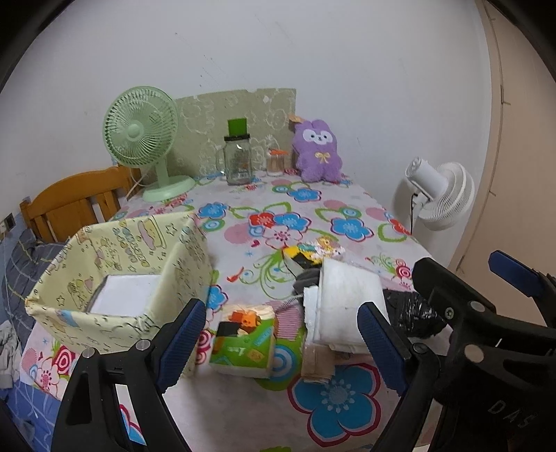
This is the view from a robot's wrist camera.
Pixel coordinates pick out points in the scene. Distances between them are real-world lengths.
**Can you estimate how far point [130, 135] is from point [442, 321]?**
Approximately 64.9 centimeters.

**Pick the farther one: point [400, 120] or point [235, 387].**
Point [400, 120].

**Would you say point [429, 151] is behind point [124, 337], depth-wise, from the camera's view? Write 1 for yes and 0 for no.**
1

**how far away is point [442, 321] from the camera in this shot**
Approximately 16.2 centimeters.

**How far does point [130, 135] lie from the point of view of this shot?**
Approximately 36.4 centimeters.

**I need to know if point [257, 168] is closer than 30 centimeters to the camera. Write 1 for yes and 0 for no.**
0

